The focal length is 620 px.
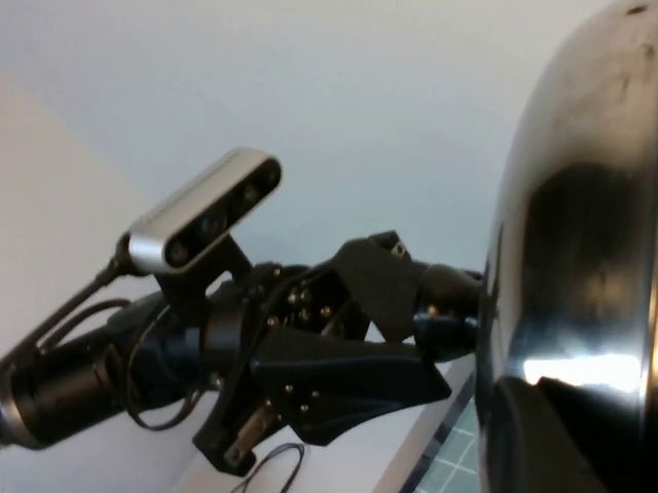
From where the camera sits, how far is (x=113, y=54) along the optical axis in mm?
842

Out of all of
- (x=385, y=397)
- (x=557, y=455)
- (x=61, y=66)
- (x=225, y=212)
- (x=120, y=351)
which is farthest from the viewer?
(x=61, y=66)

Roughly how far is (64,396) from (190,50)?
21.01 inches

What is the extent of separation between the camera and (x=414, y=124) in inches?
27.61

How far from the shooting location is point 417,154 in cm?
74.0

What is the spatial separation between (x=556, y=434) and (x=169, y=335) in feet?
0.795

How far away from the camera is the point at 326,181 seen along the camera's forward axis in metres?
0.869

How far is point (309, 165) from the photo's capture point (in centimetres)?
85.7

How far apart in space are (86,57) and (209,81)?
8.04 inches

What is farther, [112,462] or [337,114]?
[112,462]

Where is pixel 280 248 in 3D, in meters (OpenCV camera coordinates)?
(-0.081, -0.021, 1.070)

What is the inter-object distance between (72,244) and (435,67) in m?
0.686

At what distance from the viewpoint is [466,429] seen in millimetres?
688

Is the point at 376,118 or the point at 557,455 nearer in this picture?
the point at 557,455

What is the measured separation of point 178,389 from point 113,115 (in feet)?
2.522

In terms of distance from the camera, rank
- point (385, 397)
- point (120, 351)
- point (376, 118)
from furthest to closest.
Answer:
1. point (376, 118)
2. point (120, 351)
3. point (385, 397)

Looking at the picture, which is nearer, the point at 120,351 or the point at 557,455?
the point at 557,455

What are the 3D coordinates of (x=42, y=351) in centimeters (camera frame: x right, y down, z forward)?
(-16.5, 5.4, 36.6)

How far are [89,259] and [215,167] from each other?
2.733 feet

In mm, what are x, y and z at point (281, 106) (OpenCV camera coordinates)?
(-57, -193, 781)

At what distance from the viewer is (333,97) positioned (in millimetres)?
725

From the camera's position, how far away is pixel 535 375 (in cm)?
12.2

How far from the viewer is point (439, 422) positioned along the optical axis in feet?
2.411
